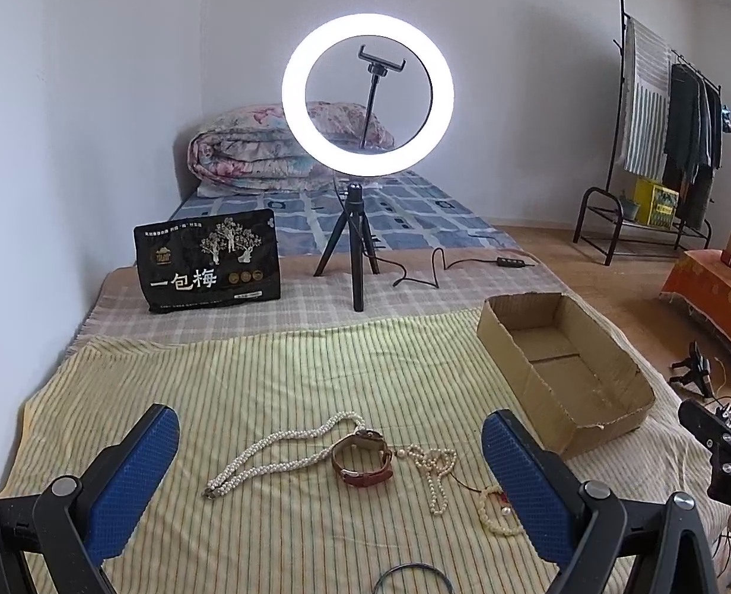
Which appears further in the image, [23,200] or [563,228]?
[563,228]

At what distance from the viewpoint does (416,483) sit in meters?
0.326

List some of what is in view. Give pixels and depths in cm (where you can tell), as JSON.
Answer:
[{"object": "thin pearl strand", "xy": [436, 474]}, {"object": "black ring bangle", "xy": [413, 591]}, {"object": "striped yellow cloth", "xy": [267, 382], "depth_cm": 43.0}, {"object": "brown leather watch", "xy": [364, 458], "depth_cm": 35.0}, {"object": "black bag", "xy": [208, 269], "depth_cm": 54.6}, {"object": "tripod", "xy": [366, 109]}]

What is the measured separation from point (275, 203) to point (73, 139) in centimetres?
72.7

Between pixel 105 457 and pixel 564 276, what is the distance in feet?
5.905

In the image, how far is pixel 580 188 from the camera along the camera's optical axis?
2.046 meters

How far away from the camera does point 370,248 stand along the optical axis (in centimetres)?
66.2

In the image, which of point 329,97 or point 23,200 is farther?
point 329,97

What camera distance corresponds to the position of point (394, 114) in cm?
166.2

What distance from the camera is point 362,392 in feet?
1.414

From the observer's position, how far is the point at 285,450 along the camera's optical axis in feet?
1.143

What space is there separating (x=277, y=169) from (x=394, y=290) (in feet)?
2.589

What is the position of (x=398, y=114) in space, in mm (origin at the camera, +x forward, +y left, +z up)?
(1662, -181, 908)

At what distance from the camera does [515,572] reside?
23.8 centimetres

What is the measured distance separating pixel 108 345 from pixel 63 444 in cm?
18.2

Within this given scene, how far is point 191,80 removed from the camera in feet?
3.977

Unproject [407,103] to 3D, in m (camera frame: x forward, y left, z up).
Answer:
(1.642, -0.231, 0.962)
